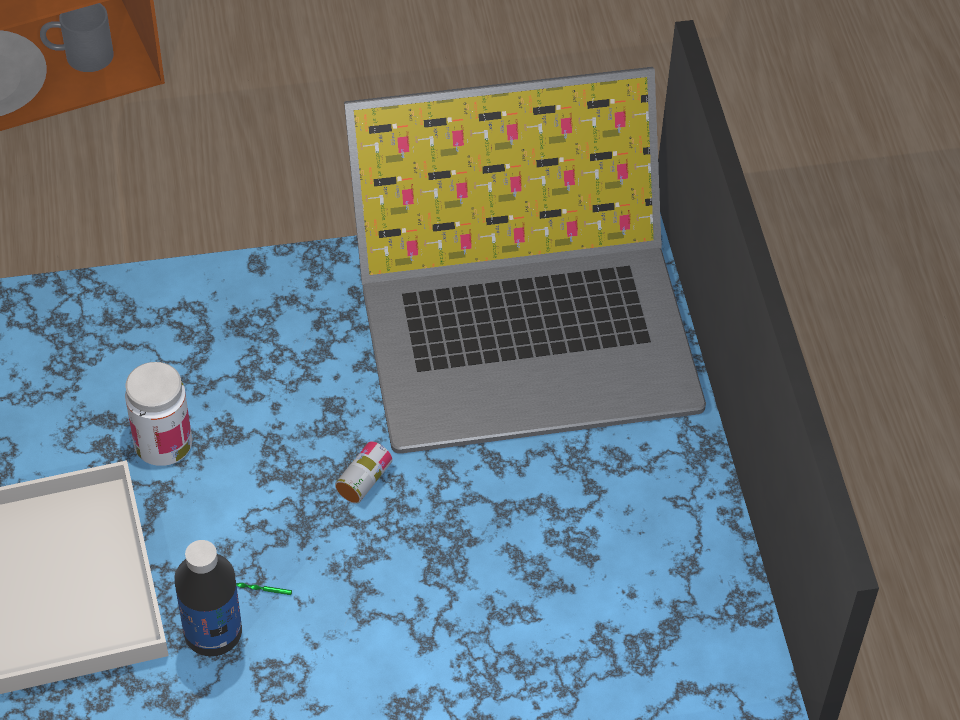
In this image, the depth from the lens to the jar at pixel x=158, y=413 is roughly 2.28 m.
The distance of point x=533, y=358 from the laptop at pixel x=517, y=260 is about 0.14 m.
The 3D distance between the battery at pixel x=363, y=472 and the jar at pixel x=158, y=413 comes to 0.22 m.
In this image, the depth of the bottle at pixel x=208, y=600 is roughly 2.13 m.
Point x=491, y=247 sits 2.50 m from the camera.
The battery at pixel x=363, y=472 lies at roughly 2.32 m from the camera.
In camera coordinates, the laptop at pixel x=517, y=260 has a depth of 2.51 m.
